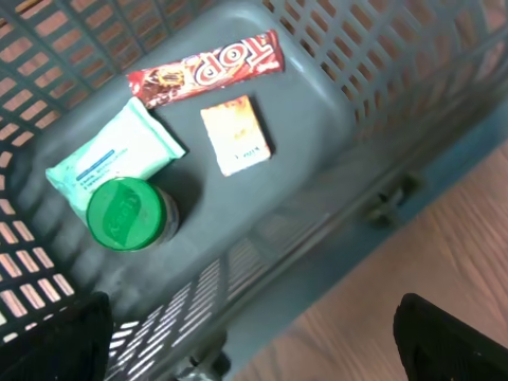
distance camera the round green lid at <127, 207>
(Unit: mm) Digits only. 301
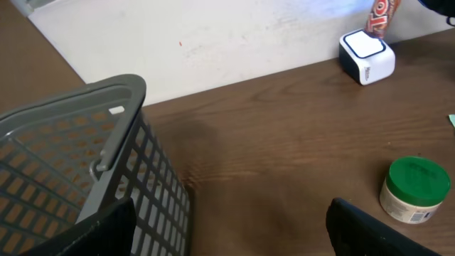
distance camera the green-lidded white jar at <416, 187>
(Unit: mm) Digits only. 298
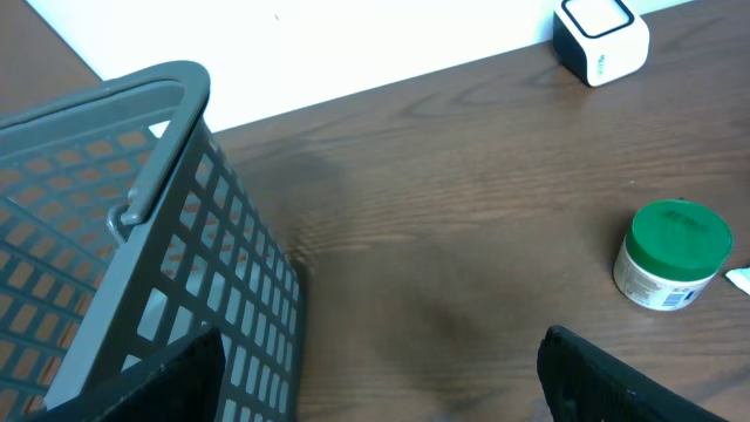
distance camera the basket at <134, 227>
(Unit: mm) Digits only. 189
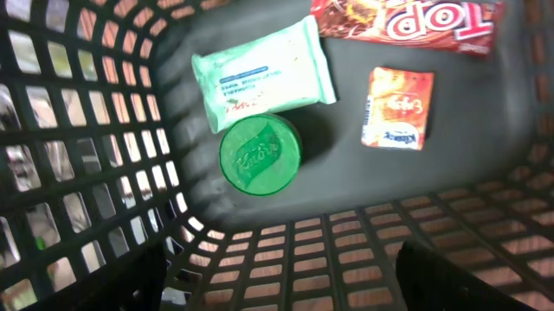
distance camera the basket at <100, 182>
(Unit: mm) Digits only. 207
